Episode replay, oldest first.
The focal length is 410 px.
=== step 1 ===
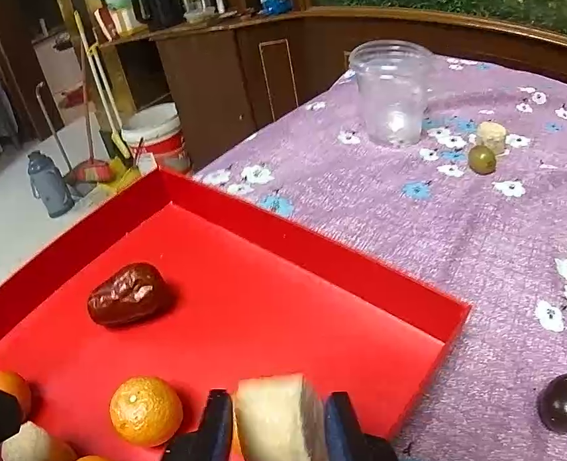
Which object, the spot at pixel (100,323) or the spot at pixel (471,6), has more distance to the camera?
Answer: The spot at pixel (471,6)
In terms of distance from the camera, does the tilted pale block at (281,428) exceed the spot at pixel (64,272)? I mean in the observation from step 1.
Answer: No
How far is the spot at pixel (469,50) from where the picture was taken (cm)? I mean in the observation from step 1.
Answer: ~105.5 centimeters
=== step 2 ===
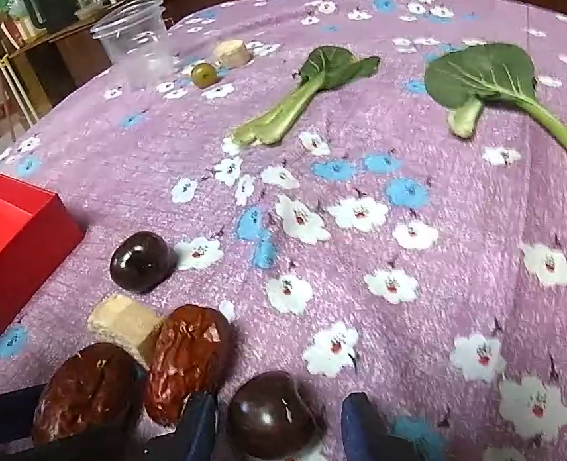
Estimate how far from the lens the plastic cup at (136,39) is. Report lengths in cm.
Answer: ~35.1 centimeters
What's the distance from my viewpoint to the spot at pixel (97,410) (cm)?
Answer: ~11.2 centimeters
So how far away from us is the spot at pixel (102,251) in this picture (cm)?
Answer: ~20.7 centimeters
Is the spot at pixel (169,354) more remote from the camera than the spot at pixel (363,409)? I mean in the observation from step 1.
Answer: Yes
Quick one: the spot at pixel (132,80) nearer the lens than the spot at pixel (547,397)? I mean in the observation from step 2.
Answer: No
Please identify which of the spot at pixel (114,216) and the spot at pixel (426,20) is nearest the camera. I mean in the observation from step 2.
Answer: The spot at pixel (114,216)
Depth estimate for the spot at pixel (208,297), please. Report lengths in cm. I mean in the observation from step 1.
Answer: ~23.4 centimeters
